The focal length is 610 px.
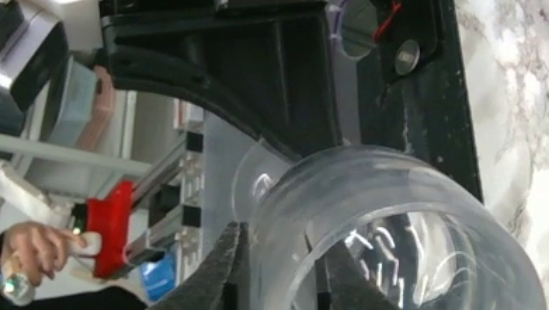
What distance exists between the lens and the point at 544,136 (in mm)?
376

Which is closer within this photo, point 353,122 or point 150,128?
point 353,122

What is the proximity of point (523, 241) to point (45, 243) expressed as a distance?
93.0 centimetres

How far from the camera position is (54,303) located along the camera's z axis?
1.145 metres

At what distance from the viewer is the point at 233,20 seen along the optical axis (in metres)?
0.276

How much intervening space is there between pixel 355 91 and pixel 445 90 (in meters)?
0.122

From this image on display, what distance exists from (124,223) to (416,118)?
0.731 m

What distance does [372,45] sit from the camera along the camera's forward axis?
1.864ft

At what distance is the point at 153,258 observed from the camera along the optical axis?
101.6 cm

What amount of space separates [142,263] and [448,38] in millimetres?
735

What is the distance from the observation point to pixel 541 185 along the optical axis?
372 millimetres

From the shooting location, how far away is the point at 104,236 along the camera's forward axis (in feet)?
3.625

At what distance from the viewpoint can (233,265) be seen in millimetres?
112

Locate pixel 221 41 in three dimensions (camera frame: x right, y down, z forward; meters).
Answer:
(-0.024, -0.052, 0.279)

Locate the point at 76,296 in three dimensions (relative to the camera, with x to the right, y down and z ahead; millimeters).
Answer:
(-369, 266, 1163)

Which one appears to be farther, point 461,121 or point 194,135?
point 194,135

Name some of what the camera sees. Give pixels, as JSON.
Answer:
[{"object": "bowl", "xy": [416, 251]}]

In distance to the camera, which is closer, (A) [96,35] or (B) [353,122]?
(A) [96,35]
